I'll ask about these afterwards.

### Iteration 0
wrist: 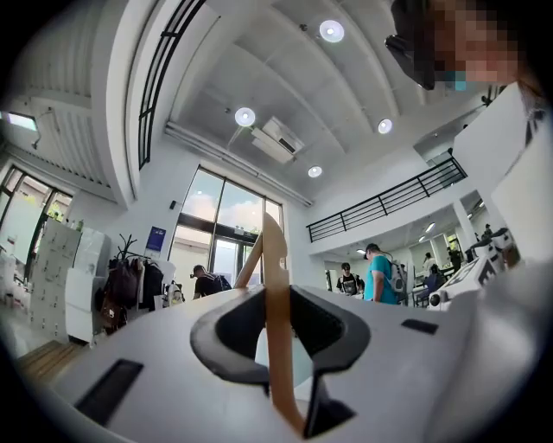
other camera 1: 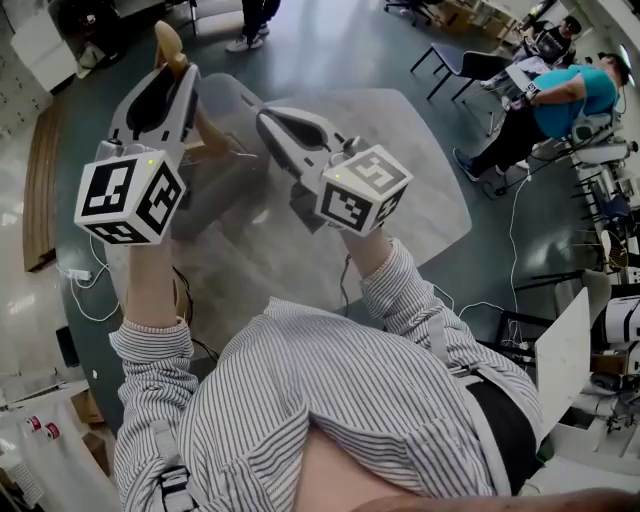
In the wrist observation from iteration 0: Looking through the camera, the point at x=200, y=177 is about 3.5 m away.

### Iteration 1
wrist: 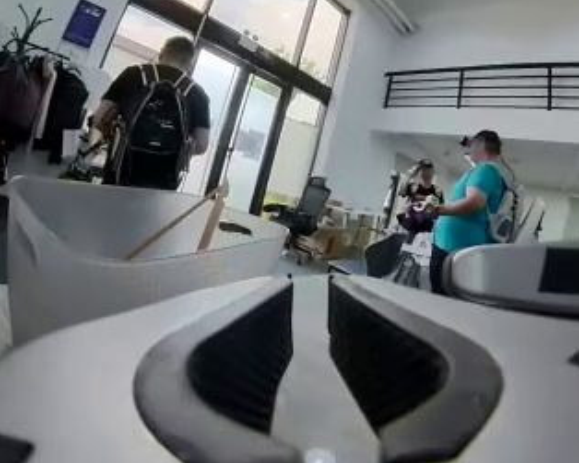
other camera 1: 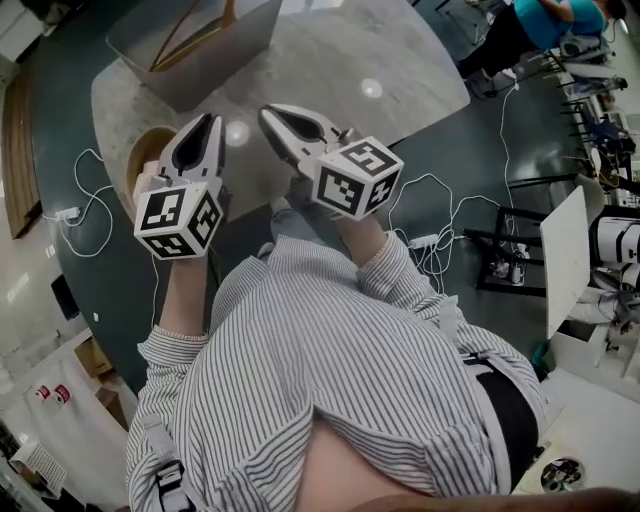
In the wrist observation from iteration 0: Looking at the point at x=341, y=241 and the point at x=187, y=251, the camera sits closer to the point at x=187, y=251.
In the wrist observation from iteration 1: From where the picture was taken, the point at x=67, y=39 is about 1.8 m away.
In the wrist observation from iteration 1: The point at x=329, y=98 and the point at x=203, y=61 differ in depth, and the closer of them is the point at x=203, y=61.
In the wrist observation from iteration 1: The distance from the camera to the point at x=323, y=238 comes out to 4.1 m.
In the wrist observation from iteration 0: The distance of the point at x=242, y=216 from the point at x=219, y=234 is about 1.0 m.
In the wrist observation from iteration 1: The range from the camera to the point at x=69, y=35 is 1.8 m.
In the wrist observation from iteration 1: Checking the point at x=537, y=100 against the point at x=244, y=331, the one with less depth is the point at x=244, y=331.
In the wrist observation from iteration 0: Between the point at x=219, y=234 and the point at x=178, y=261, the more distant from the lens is the point at x=219, y=234.
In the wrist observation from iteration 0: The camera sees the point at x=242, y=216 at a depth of 4.1 m.
